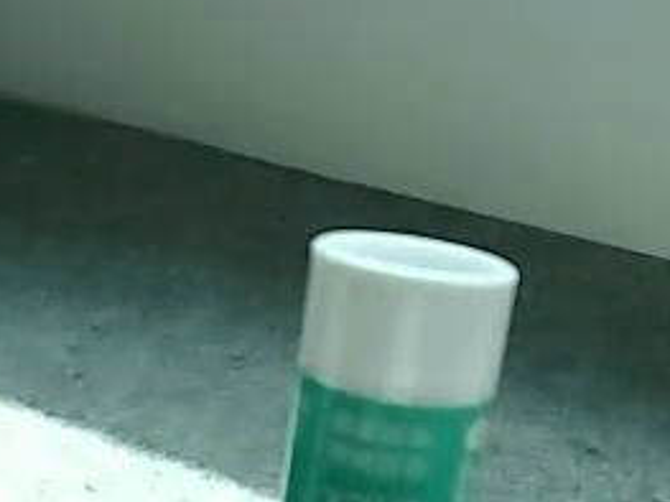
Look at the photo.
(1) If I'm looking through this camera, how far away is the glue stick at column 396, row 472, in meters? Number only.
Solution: 0.115
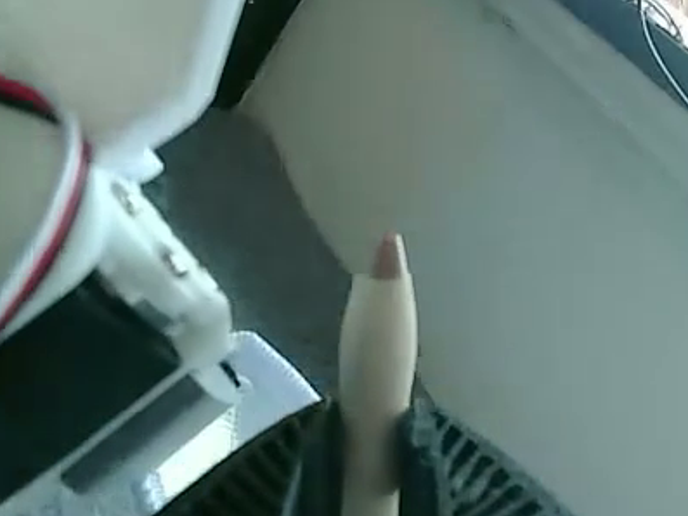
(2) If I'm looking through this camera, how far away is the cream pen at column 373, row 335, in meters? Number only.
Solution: 0.120
